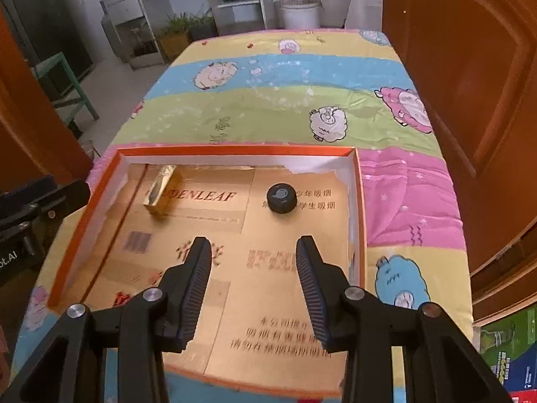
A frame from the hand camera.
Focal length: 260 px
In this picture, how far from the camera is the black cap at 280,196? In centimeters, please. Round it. 26 centimeters
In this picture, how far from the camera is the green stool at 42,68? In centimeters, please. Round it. 103 centimeters
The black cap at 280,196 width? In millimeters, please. 29 millimeters
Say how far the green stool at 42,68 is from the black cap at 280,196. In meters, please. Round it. 1.58 meters
